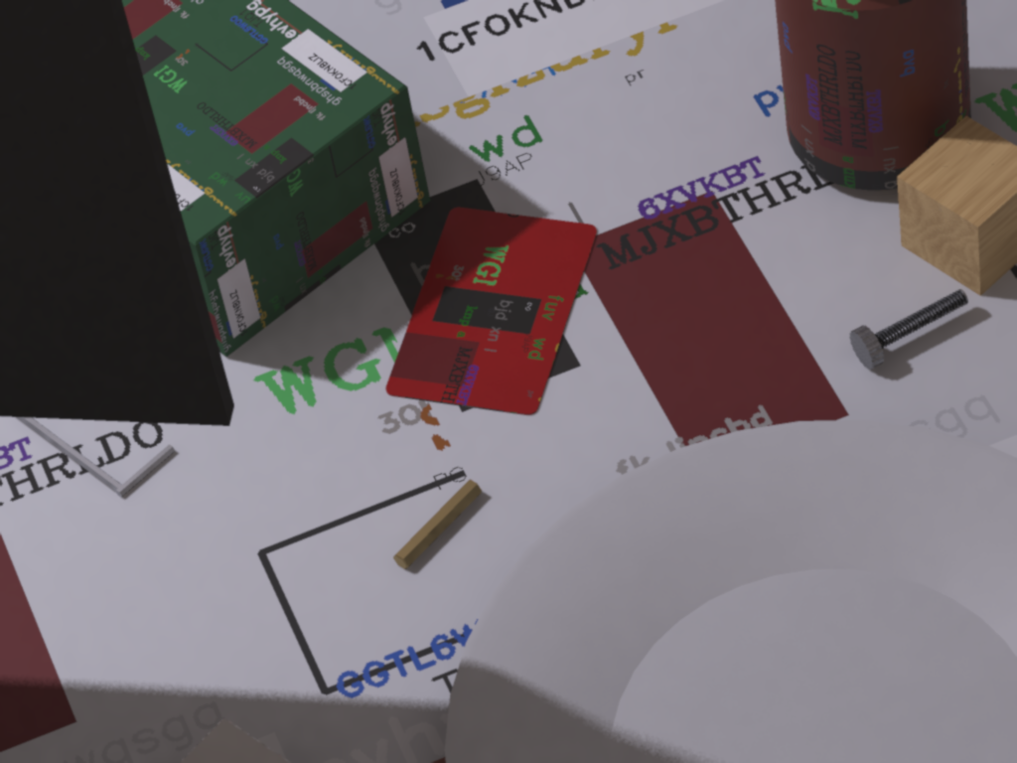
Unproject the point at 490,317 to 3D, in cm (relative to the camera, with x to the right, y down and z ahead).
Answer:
(-0.6, -2.2, 132.7)

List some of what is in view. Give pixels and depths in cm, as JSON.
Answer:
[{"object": "card", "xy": [492, 311], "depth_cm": 132.8}, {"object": "bolt", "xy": [876, 342], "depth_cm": 128.4}]

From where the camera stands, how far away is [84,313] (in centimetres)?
113.1

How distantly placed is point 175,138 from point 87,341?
188 millimetres

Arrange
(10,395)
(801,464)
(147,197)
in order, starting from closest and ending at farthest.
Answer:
(147,197)
(10,395)
(801,464)

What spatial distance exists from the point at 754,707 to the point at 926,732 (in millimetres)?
55

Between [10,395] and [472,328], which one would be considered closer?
[10,395]

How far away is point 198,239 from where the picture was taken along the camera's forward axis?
128.4cm

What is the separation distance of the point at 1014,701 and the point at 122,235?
12.54 inches

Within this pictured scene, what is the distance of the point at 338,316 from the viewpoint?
52.61 inches

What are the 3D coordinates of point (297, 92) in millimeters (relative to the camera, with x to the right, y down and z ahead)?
(-72, -99, 1322)

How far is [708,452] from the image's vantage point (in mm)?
1258

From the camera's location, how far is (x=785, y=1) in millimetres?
1288

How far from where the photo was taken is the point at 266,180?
129.8 cm

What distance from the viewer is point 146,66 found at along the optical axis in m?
1.338

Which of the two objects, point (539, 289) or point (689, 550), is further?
point (539, 289)

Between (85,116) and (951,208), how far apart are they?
13.71 inches

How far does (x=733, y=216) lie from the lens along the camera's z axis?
4.409ft
